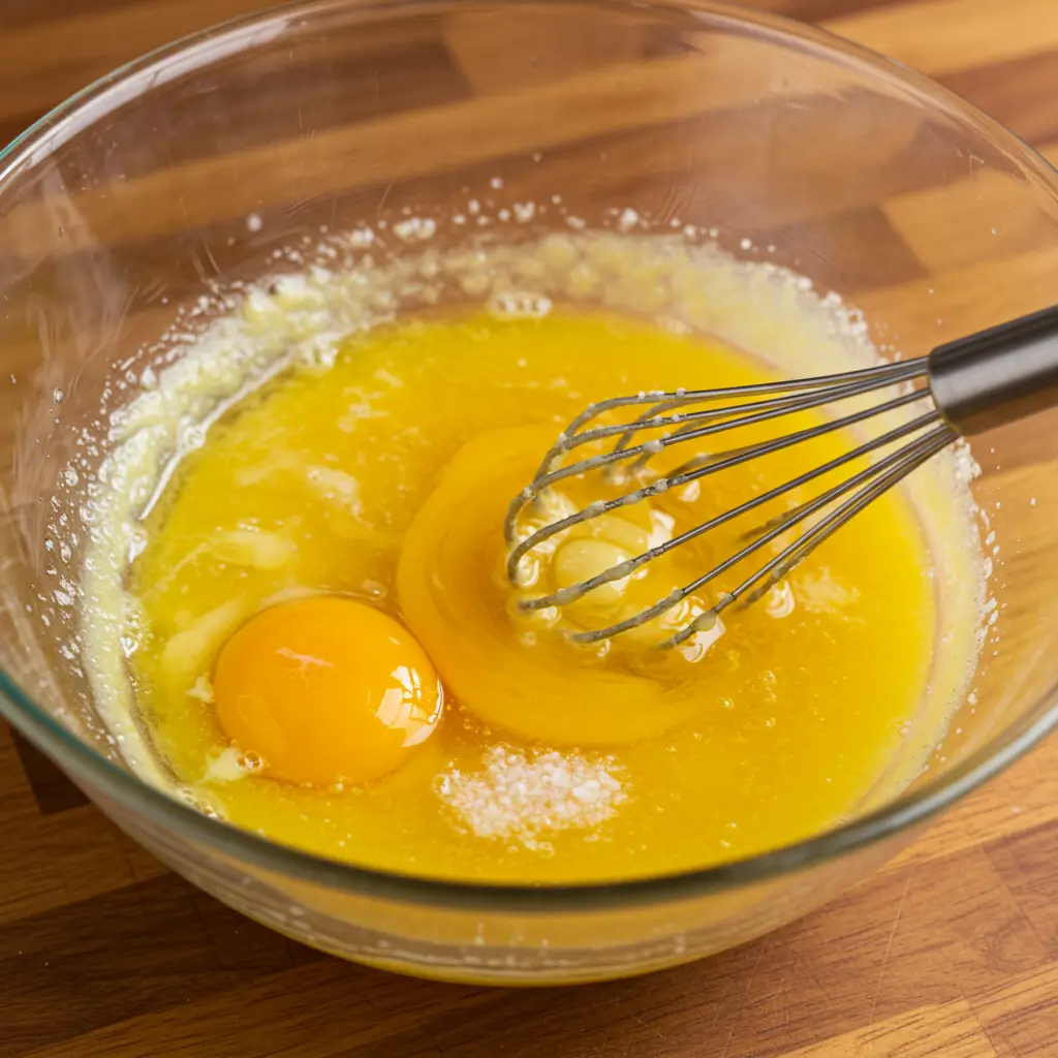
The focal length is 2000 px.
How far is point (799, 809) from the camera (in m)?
0.346
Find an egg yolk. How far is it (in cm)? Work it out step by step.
Pixel: (324, 692)
Opposite edges: (213, 679), (441, 705)
Size in the image = √((441 − 213)² + (705 − 679)²) = 229 px
Actual size ≈ 4.0 cm
Depth = focal length × actual size / size in the image = 2000 × 4.0 / 229 = 34.9 cm
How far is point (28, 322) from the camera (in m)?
0.365
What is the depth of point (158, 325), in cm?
40.2
